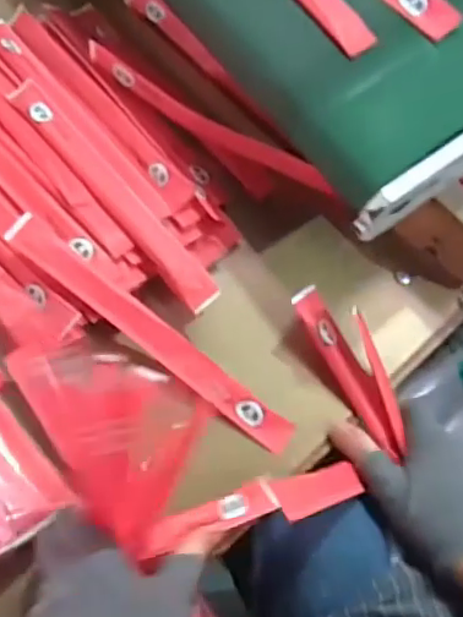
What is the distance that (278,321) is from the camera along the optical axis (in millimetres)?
523

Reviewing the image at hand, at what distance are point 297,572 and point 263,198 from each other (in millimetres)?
279

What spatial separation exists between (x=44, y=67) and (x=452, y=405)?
72.8 centimetres

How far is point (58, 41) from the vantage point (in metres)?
0.562

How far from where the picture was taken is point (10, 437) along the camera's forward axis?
445 mm

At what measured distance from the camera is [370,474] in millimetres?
472

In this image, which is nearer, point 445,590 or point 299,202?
point 445,590

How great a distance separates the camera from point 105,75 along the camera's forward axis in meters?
0.550

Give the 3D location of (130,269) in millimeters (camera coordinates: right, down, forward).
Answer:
(-72, -27, 490)

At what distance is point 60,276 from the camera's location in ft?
1.569

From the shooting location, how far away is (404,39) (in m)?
0.468

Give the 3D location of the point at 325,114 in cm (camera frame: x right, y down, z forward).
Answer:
(6.4, -13.3, 47.7)

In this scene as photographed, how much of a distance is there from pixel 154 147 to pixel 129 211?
6.2cm

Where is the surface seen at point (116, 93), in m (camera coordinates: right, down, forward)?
(-0.090, -0.169, 0.545)

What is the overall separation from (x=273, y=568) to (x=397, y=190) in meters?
0.274

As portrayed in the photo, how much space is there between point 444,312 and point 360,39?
0.688ft

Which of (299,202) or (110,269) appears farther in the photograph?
(299,202)

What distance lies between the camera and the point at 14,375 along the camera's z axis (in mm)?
464

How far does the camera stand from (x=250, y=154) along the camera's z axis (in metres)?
0.544

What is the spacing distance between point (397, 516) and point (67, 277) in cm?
27.7
